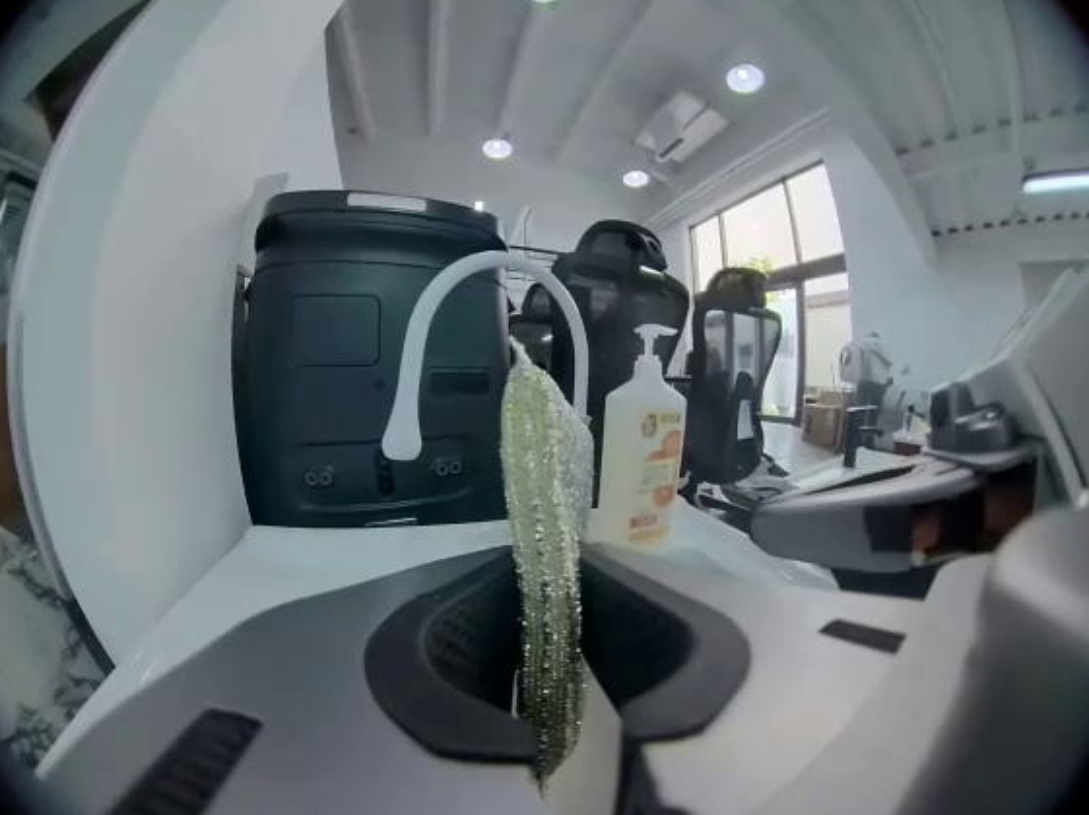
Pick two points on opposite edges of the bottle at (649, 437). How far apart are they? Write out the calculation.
Actual size ≈ 10.4 cm
Edge pixels: (604, 433), (682, 440)
Size in pixels = √((682 - 604)² + (440 - 433)²) = 78 px
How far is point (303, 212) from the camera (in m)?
0.33
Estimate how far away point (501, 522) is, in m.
0.41
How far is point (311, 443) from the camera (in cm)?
41.6
